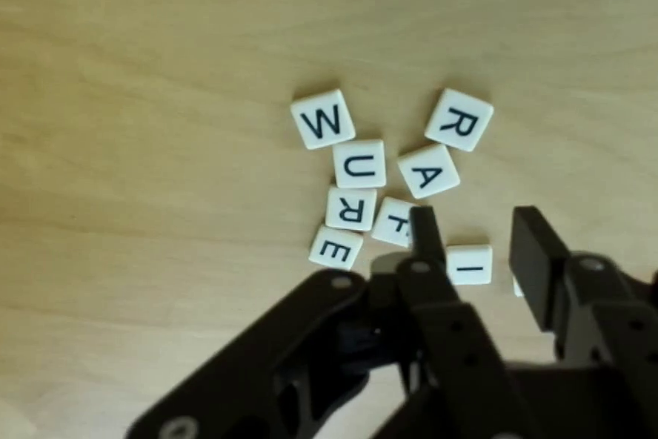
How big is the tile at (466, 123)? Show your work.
Real size ≈ 1.9 cm
Opposite edges: (434, 111), (484, 131)
Size in pixels = √((484 - 434)² + (131 - 111)²) = 54 px
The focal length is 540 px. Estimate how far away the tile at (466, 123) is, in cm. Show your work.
Depth = focal length · real size / size in pixels = 540 · 1.9 / 54 = 19.0 cm
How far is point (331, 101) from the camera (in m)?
0.18
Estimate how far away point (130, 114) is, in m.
0.19
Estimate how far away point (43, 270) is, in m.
0.23
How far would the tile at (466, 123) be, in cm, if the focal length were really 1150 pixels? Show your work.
Depth = focal length · real size / size in pixels = 1150 · 1.9 / 54 = 40.5 cm
